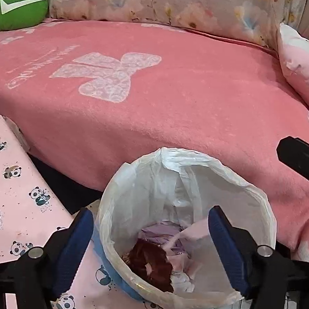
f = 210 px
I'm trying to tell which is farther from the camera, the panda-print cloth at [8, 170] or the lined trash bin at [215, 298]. My answer is the panda-print cloth.
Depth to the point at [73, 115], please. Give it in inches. 15 inches.
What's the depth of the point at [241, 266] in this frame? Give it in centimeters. That's 7 centimeters.
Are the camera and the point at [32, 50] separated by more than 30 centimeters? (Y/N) Y
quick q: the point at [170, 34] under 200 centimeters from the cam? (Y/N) Y
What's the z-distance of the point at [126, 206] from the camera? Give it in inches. Somewhere near 13 inches.
